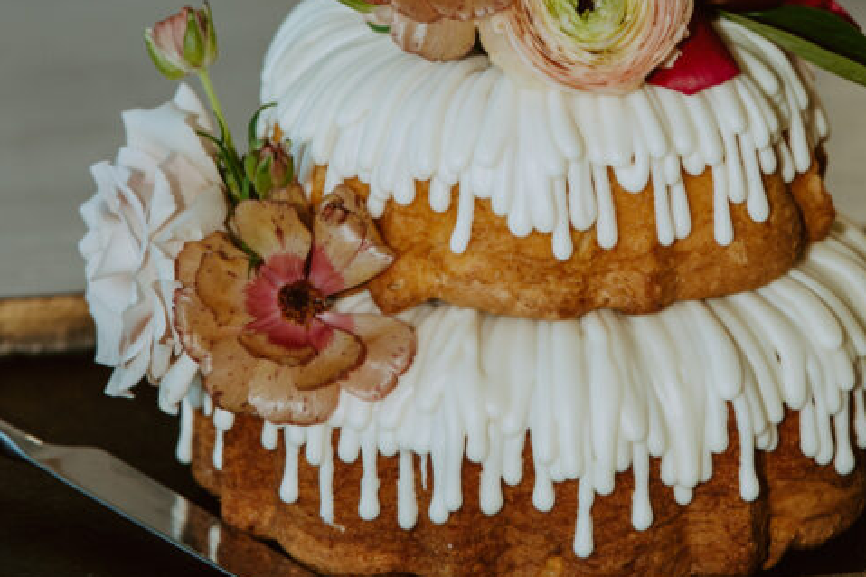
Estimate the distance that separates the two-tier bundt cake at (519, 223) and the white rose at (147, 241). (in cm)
12.8 centimeters
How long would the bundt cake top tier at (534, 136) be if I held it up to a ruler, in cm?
17.8 centimeters
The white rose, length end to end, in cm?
10.4 centimeters
